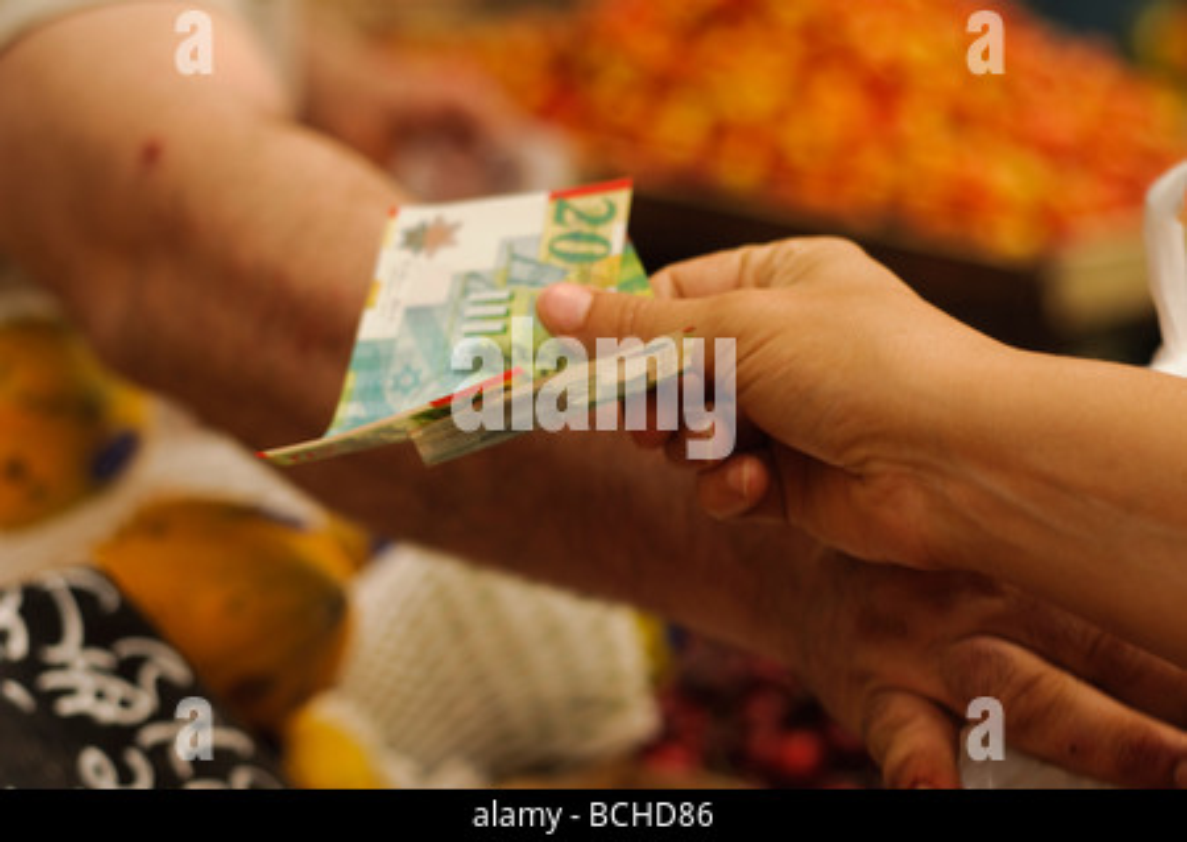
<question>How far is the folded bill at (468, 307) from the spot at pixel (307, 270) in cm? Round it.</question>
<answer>It comes to 15 centimeters.</answer>
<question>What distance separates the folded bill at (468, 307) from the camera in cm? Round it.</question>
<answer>It's roughly 51 centimeters from the lens.</answer>
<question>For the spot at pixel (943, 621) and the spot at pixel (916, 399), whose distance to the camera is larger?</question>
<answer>The spot at pixel (943, 621), by depth.</answer>
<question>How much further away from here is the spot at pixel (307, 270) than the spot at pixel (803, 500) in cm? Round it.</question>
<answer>Something like 11 centimeters.</answer>
